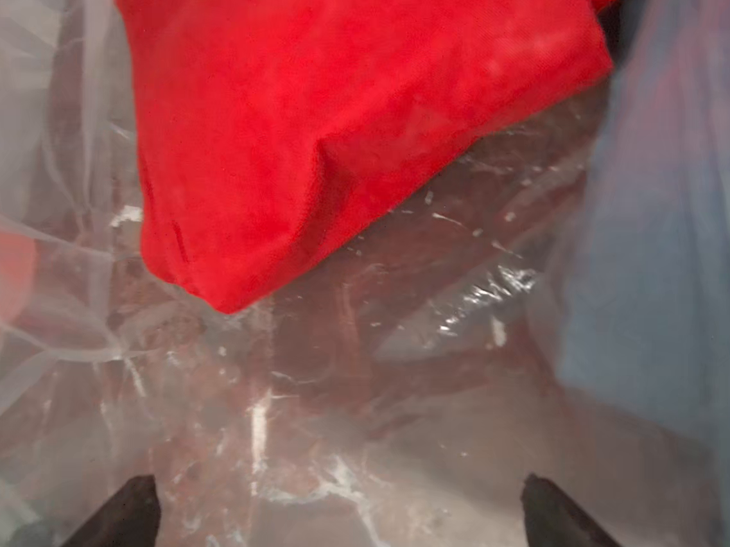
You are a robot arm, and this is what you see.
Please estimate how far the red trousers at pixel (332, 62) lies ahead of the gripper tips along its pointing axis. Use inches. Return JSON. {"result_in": 5}
